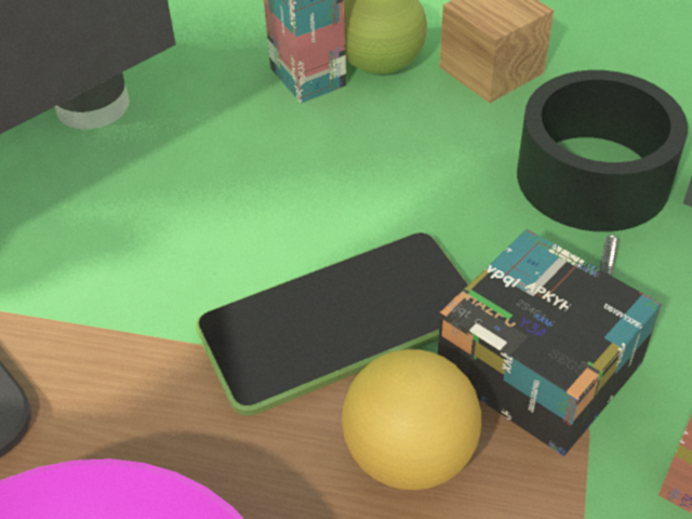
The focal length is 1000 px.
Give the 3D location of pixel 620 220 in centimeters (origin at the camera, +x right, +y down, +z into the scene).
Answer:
(16.3, -2.4, 60.0)

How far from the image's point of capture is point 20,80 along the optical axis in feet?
1.60

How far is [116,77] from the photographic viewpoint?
67.2 centimetres

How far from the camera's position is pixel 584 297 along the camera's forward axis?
1.658ft

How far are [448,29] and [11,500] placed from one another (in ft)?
1.39

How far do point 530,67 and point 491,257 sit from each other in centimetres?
17.0

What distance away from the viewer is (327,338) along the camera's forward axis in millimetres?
547

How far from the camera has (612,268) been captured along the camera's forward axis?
1.893 ft

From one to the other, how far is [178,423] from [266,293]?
92 millimetres

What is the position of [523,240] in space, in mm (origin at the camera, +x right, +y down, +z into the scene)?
(94, -10, 533)

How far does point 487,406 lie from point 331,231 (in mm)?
153

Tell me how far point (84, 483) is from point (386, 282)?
0.21m

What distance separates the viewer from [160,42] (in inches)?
21.09

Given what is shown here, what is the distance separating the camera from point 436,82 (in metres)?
0.71

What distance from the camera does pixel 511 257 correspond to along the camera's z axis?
20.66 inches

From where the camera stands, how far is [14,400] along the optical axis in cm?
52.4

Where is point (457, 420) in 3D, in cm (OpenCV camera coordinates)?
(5.1, 7.3, 45.6)
